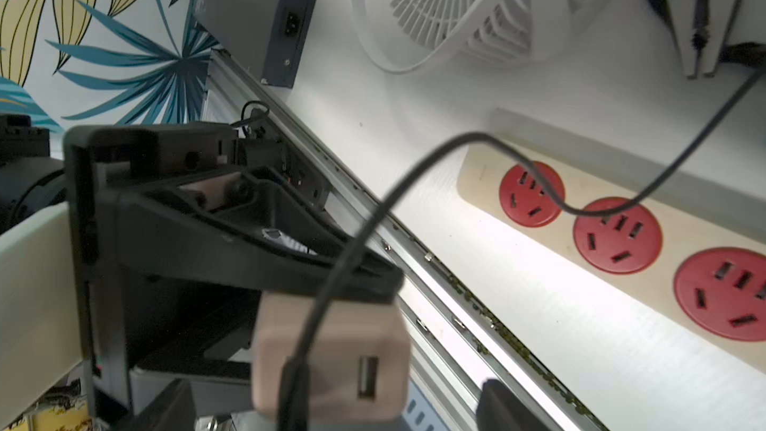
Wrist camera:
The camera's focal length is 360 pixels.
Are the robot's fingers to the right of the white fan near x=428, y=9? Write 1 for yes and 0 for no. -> 0
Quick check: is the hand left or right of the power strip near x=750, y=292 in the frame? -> left
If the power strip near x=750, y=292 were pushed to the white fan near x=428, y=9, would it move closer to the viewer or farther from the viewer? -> farther
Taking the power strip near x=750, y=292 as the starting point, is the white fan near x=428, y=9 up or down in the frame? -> up
